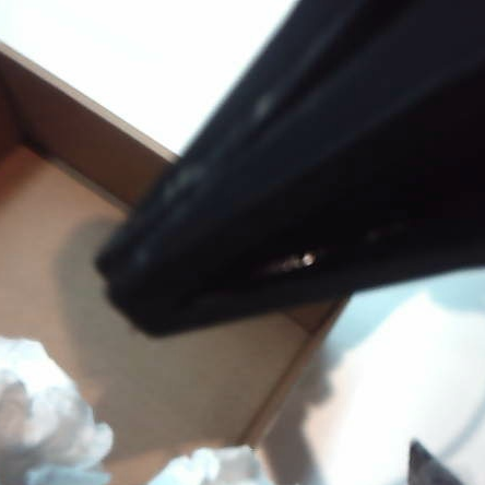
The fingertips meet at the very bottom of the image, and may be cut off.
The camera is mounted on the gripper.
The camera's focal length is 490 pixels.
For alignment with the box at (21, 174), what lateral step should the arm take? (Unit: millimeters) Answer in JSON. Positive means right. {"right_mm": -112}
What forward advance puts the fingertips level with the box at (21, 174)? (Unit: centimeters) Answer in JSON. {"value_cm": 17.6}
